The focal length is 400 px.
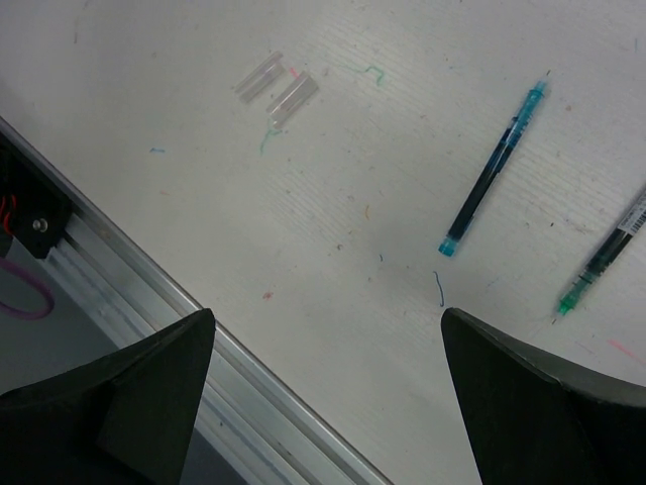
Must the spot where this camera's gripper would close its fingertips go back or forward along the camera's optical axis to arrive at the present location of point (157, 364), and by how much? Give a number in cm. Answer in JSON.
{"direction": "back", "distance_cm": 5.1}

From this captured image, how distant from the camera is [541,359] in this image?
9.4 centimetres

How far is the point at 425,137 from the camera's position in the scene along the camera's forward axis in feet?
0.85

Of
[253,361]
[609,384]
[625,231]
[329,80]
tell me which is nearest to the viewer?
[609,384]

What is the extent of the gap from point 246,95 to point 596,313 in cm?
28.0

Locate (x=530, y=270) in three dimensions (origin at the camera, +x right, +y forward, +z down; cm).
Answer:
(12.3, 24.3, 1.3)

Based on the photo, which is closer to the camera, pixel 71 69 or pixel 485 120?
pixel 485 120

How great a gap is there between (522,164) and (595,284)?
83 millimetres

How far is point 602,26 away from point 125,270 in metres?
0.39

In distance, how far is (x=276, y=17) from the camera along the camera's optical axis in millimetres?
291

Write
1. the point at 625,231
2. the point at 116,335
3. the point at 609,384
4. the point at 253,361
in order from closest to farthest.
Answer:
the point at 609,384 < the point at 625,231 < the point at 253,361 < the point at 116,335

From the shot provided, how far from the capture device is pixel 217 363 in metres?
0.33

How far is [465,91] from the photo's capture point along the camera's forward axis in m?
0.25

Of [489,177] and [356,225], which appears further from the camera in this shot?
[356,225]

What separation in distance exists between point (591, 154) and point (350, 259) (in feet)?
0.53

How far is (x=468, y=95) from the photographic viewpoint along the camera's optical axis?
0.25 metres

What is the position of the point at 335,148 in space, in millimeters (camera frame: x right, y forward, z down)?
(3, 282, -71)

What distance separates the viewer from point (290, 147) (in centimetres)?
29.5

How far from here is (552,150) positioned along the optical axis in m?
0.23

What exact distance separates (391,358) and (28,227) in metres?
0.37

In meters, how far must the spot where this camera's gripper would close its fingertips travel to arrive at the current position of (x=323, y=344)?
0.16

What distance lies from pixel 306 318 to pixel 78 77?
31.3cm

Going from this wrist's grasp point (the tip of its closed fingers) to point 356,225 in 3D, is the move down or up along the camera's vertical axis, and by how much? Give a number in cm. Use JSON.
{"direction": "up", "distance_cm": 3.4}

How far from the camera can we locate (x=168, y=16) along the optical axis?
325mm

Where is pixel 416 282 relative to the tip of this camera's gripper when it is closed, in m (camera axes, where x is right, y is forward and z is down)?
(0.059, 0.119, 0.005)

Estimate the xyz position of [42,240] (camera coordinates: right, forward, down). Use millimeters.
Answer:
(-279, 379, -7)
